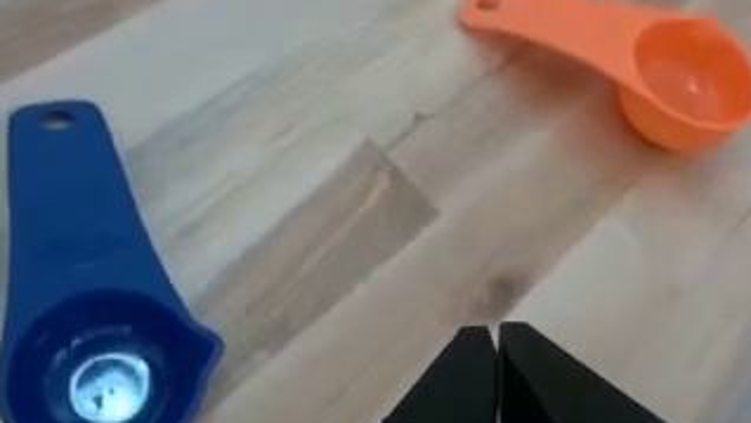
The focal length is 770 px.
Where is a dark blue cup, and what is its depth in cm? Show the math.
Pixel: (90, 334)
Opposite edges: (4, 297), (186, 305)
Size in the image = sqrt((186 - 4)^2 + (305 - 297)^2) = 182 px
Actual size: about 4.9 cm
Distance from the camera = focal length * actual size / size in the image = 770 * 4.9 / 182 = 20.7 cm
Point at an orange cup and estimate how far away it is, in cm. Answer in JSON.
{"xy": [652, 60], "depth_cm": 33.8}
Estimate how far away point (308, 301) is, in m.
0.259
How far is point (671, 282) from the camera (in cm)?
30.8
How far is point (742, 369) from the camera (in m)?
0.301
